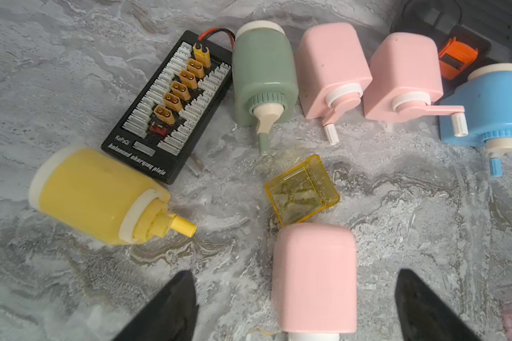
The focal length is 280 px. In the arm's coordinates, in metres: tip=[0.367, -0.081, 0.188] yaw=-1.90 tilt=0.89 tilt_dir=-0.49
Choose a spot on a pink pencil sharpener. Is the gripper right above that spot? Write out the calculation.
Pink pencil sharpener: pixel (315, 257)
Going straight down, the gripper lands at: (261, 267)
Offset right in the picture ≈ 0.031 m
Offset up in the picture ≈ 0.008 m
Picture right, in the arm's axes = (cos(yaw), sin(yaw)) = (cos(-1.90), sin(-1.90)) = (-0.323, -0.946)
Picture up, in the arm's axes = (-sin(yaw), cos(yaw)) = (0.946, -0.323)
Move = offset right * picture right + offset up * picture up = 0.031 * (-0.323, -0.946) + 0.008 * (0.946, -0.323) = (-0.002, -0.032) m
Goal = tip + move = (0.367, -0.081) + (-0.002, -0.032) = (0.365, -0.113) m
Distance to move = sqrt((-0.002)^2 + (-0.032)^2) = 0.032 m
Lined up (within 0.02 m)? 0.032 >= 0.02, so no
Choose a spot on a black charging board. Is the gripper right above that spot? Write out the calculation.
Black charging board: pixel (152, 152)
Going straight down, the gripper lands at: (261, 267)
Offset right in the picture ≈ -0.104 m
Offset up in the picture ≈ 0.091 m
Picture right, in the arm's axes = (cos(yaw), sin(yaw)) = (cos(-1.90), sin(-1.90)) = (-0.323, -0.946)
Picture up, in the arm's axes = (-sin(yaw), cos(yaw)) = (0.946, -0.323)
Move = offset right * picture right + offset up * picture up = -0.104 * (-0.323, -0.946) + 0.091 * (0.946, -0.323) = (0.120, 0.069) m
Goal = tip + move = (0.367, -0.081) + (0.120, 0.069) = (0.487, -0.012) m
Distance to move = sqrt(0.120^2 + 0.069^2) = 0.138 m
Lined up (within 0.02 m)? 0.138 >= 0.02, so no
